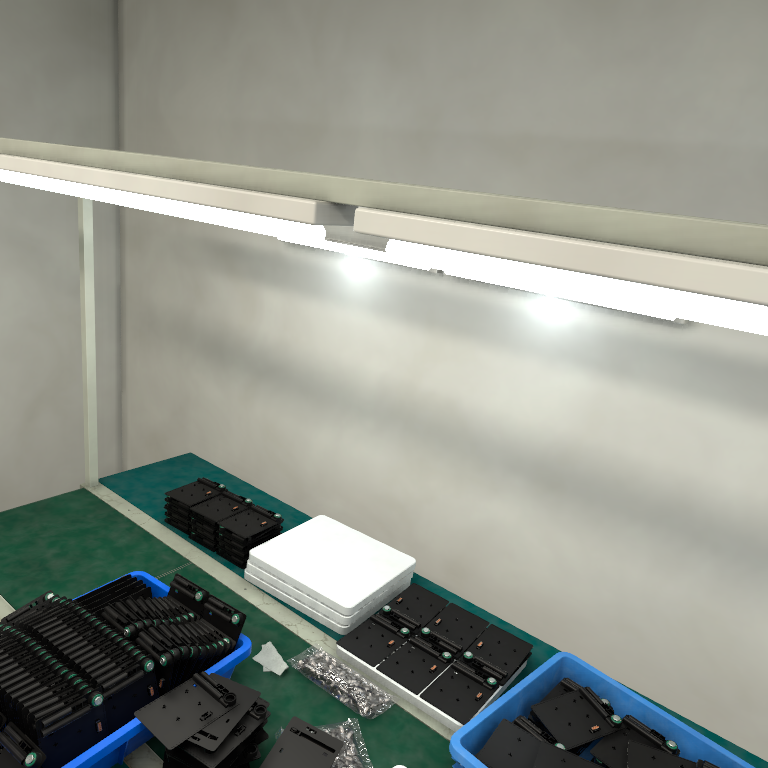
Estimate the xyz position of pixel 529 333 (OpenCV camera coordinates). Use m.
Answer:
(0.376, -0.131, 1.720)

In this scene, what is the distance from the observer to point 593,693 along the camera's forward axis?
1.39 m

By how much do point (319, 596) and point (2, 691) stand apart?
2.283 feet

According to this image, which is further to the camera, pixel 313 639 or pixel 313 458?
pixel 313 458

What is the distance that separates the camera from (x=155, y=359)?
2.83 meters

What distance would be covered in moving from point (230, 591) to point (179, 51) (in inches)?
74.82

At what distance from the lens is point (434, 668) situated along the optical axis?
1.48 m

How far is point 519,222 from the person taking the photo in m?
0.65

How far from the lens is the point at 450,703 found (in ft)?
4.56

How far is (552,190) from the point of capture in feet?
5.31

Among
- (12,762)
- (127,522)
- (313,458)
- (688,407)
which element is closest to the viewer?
(12,762)

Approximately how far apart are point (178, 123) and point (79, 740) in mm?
2083

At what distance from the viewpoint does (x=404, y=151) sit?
1869 mm

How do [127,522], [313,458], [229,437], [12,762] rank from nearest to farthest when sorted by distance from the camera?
1. [12,762]
2. [127,522]
3. [313,458]
4. [229,437]

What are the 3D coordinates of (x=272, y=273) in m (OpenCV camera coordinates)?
(-0.384, -0.380, 2.291)

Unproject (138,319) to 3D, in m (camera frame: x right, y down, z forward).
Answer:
(-1.058, -0.278, 2.867)

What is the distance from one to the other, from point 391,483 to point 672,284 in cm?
162.4

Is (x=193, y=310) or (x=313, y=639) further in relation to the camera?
(x=193, y=310)

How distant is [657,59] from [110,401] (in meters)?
2.55

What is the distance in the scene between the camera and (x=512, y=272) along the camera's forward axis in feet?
2.18

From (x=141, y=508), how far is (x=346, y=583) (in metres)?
0.78

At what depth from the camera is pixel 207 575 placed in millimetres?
1772

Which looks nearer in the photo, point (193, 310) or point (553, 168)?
point (553, 168)
